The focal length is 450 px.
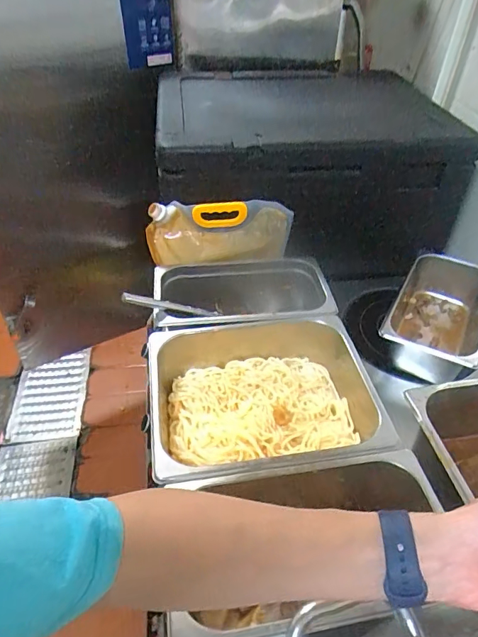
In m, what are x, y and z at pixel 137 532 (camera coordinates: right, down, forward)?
(-0.072, 0.152, 0.320)

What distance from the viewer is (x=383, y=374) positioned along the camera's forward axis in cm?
90.3

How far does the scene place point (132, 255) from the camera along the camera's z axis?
5.903 feet

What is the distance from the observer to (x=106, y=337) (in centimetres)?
175.7

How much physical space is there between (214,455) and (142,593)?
0.322 m

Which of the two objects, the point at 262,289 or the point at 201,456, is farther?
the point at 262,289

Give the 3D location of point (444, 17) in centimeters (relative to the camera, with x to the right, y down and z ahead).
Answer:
(50.7, -74.4, 111.1)

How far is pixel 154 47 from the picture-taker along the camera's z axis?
4.082 ft

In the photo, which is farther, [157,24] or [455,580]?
[157,24]

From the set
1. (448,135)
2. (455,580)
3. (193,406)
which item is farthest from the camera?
(448,135)

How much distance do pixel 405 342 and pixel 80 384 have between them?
160.3cm

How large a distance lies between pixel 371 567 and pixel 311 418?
412 mm

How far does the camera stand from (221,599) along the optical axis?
32.6cm

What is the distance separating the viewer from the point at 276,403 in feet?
2.369

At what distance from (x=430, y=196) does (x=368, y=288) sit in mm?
240

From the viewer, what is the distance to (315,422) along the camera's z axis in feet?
2.333

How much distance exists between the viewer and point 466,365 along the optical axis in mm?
778

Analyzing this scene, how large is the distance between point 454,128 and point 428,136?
0.169ft

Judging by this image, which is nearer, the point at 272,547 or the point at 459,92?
the point at 272,547

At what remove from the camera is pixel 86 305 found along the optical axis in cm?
174.4

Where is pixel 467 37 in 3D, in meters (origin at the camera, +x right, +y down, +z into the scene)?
(0.533, -0.654, 1.048)

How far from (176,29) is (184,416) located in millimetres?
969

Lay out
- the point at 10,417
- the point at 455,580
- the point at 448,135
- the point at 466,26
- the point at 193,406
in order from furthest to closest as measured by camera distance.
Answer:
the point at 10,417 > the point at 466,26 > the point at 448,135 > the point at 193,406 > the point at 455,580
